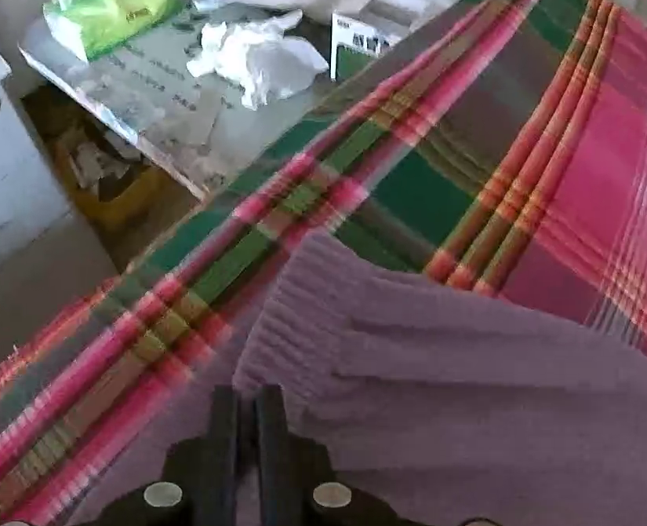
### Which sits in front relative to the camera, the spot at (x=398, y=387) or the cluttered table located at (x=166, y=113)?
spot at (x=398, y=387)

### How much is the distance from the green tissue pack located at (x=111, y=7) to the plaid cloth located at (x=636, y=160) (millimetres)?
485

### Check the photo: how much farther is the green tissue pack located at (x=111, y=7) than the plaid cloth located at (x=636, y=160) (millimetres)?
183

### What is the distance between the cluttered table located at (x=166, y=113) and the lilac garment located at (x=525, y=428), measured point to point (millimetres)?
371

